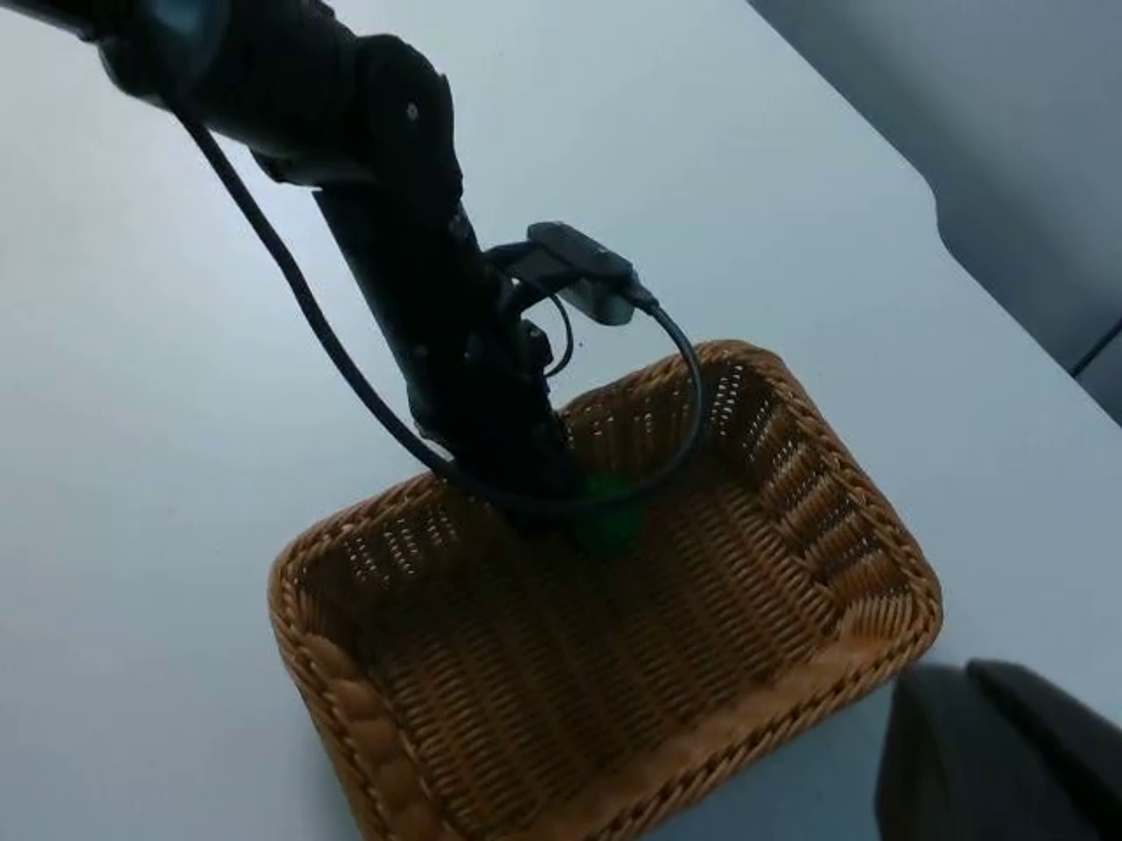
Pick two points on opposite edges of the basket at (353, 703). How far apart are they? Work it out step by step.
Real size ≈ 29.5 cm
Opposite edges: (326, 750), (881, 492)
Apparent size = √((881 - 326)² + (750 - 492)²) = 612 px
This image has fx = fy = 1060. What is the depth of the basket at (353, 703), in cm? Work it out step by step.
Distance from the camera = focal length · real size / apparent size = 1060 · 29.5 / 612 = 51.1 cm
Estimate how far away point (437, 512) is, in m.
0.534
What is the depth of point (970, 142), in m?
0.728
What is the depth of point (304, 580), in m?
0.508
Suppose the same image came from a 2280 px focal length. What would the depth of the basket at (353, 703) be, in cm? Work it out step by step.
Distance from the camera = focal length · real size / apparent size = 2280 · 29.5 / 612 = 109.9 cm
